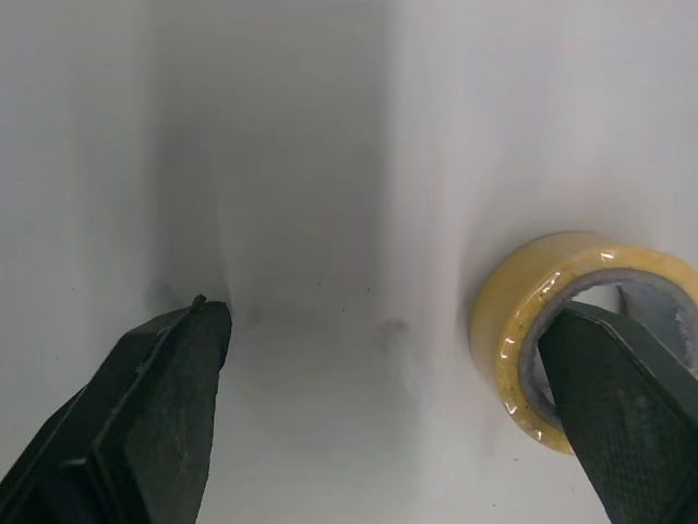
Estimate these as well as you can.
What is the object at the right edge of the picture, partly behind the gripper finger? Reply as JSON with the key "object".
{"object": "roll of yellow tape"}
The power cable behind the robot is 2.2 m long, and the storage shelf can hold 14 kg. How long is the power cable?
2.2 m
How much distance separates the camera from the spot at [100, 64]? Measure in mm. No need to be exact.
84 mm
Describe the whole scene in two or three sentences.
Two dark gripper fingers reach in from the lower corners over a white, slightly marked surface. A roll of yellow tape is on the right, with the tip of the right finger over its hollow centre. The rest of the surface is empty apart from small specks and soft shadows.
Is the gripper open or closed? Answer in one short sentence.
The gripper is open.
